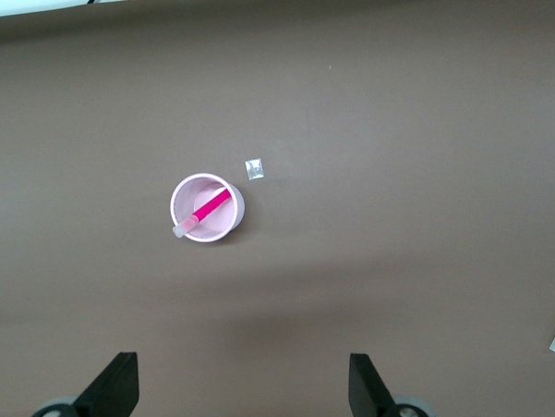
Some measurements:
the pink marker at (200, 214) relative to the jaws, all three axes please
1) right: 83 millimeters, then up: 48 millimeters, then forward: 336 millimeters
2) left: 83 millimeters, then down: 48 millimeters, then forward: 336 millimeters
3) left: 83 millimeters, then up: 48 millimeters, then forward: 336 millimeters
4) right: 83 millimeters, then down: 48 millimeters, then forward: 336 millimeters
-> 3)
